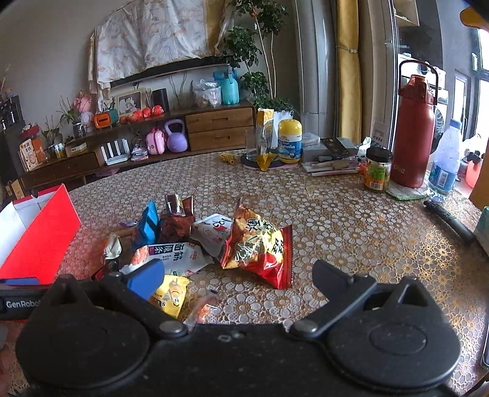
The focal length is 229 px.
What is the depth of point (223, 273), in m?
0.297
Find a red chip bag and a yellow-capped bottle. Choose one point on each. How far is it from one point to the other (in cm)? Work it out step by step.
Red chip bag: pixel (258, 247), depth ≈ 25.7 cm
Yellow-capped bottle: pixel (290, 142), depth ≈ 53.0 cm
Gap across the image ≈ 22.8 cm
Depth gap = 53.0 - 25.7 = 27.3 cm
Distance = √(gap across the image² + depth gap²) = √(22.8² + 27.3²) = 35.6 cm
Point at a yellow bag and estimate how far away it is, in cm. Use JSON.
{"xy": [171, 294], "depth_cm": 23.9}
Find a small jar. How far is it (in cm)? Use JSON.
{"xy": [377, 169], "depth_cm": 40.1}
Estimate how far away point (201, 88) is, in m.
1.501
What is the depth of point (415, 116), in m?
0.353
